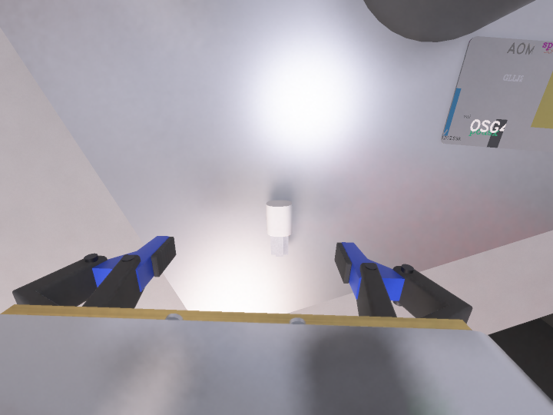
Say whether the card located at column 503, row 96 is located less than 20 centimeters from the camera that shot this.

Yes

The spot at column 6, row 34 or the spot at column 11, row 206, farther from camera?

The spot at column 11, row 206

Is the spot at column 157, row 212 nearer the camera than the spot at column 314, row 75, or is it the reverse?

The spot at column 314, row 75

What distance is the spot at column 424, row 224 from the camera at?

15.7 centimeters

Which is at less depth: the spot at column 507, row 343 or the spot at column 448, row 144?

The spot at column 448, row 144

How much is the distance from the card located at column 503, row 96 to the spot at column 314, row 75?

10.5 centimeters

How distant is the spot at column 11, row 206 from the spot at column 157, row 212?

10.3 centimeters

